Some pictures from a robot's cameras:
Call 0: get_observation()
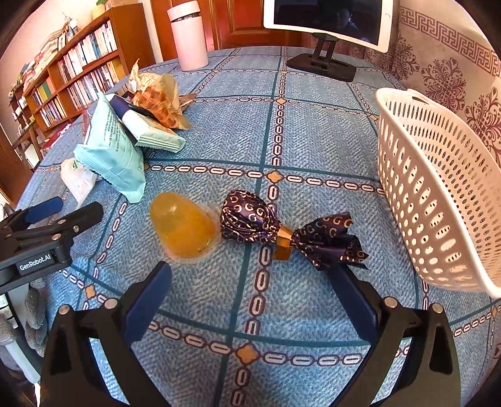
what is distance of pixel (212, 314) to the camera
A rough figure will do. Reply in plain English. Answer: Pixel (212, 314) is at a depth of 99 mm.
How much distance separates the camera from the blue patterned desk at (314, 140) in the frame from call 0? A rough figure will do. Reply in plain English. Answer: In camera coordinates, the blue patterned desk at (314, 140) in the frame from call 0 has a depth of 175 mm.
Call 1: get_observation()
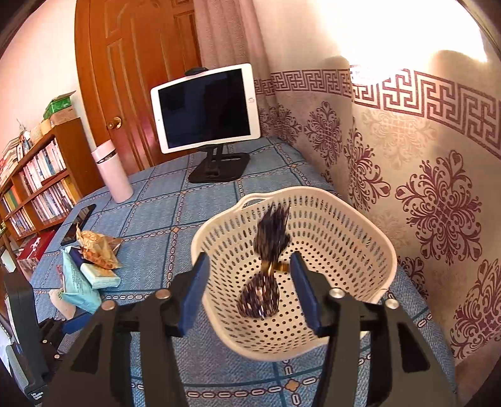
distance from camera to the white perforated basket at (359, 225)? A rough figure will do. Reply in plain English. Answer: The image puts the white perforated basket at (359, 225) at a depth of 178 mm.
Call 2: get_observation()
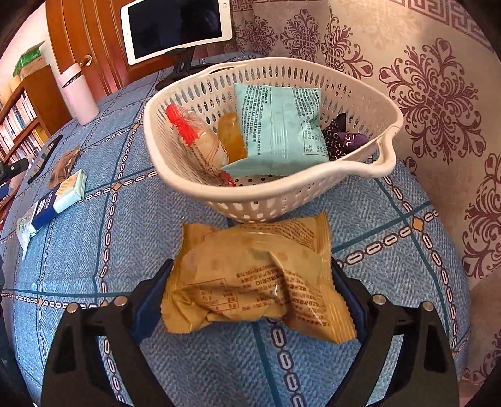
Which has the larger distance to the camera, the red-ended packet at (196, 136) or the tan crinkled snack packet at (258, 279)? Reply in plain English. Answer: Checking the red-ended packet at (196, 136) against the tan crinkled snack packet at (258, 279), the farther from the camera turns out to be the red-ended packet.
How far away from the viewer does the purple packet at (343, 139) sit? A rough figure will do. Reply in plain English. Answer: From where the picture was taken, the purple packet at (343, 139) is about 137 mm away.
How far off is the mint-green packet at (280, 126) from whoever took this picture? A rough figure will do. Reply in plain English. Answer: The image puts the mint-green packet at (280, 126) at a depth of 118 mm.
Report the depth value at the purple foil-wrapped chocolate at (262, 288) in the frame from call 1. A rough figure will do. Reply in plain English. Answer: The z-distance from the camera to the purple foil-wrapped chocolate at (262, 288) in the frame from call 1 is 178 mm.
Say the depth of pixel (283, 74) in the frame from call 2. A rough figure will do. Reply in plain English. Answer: The range from the camera to pixel (283, 74) in the frame from call 2 is 178 mm.
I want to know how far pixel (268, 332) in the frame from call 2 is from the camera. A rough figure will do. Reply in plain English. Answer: The distance from the camera to pixel (268, 332) in the frame from call 2 is 94 mm.
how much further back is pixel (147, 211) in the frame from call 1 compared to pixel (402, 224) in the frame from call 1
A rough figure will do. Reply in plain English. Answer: The difference in camera distance, pixel (147, 211) in the frame from call 1 minus pixel (402, 224) in the frame from call 1, is 179 mm.
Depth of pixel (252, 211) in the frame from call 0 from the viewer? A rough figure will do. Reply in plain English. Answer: From the lens, pixel (252, 211) in the frame from call 0 is about 106 mm away.
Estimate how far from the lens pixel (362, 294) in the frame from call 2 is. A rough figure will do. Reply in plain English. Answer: Pixel (362, 294) in the frame from call 2 sits 69 mm from the camera.
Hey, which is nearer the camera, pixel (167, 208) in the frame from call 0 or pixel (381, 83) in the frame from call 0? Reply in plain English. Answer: Comparing how far pixel (167, 208) in the frame from call 0 and pixel (381, 83) in the frame from call 0 are from the camera, the nearer is pixel (167, 208) in the frame from call 0.
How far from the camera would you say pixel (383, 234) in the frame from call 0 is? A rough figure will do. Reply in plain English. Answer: Pixel (383, 234) in the frame from call 0 sits 117 mm from the camera.
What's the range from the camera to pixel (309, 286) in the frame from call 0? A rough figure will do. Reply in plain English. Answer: Pixel (309, 286) in the frame from call 0 is at a depth of 105 mm.
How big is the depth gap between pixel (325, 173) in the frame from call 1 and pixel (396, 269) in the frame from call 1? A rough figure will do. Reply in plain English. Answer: The depth gap between pixel (396, 269) in the frame from call 1 and the farther pixel (325, 173) in the frame from call 1 is 316 mm.
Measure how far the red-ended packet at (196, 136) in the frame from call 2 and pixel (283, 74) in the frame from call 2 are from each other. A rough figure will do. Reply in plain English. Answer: Pixel (283, 74) in the frame from call 2 lies at a distance from the red-ended packet at (196, 136) in the frame from call 2 of about 145 mm.
